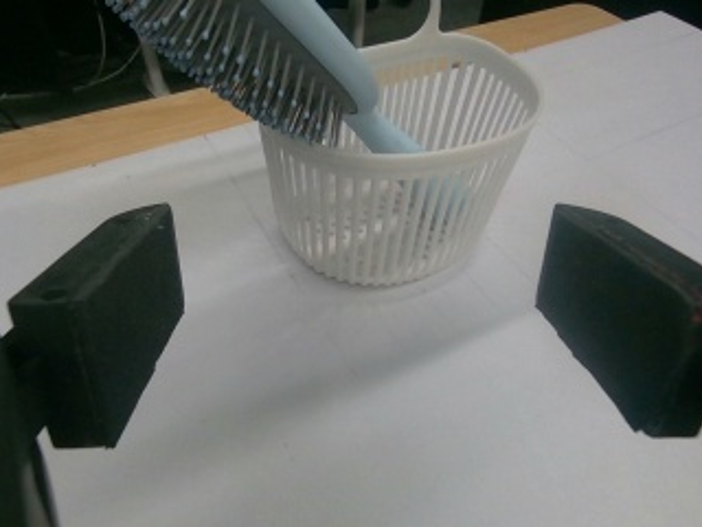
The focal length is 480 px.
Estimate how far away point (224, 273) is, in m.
0.269
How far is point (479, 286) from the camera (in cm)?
27.2
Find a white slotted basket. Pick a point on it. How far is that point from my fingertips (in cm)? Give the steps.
Where the fingertips would meet: pixel (359, 243), depth ≈ 10.8 cm
White slotted basket: pixel (380, 214), depth ≈ 22.0 cm
Forward = object depth − fingertip depth = 22.0 − 10.8 = 11.2 cm
Right of the fingertips ≈ 1.5 cm
Down from the fingertips ≈ -1.8 cm
Straight-line distance = √(forward² + right² + down²) = √(11.2² + 1.5² + (-1.8)²) = 11.4 cm
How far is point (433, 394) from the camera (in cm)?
22.8
